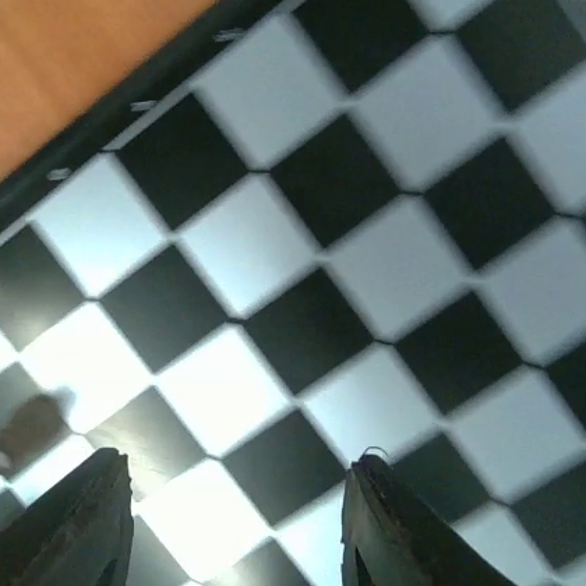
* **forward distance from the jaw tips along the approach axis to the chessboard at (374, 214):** 8.3 centimeters
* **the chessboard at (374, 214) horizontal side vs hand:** right
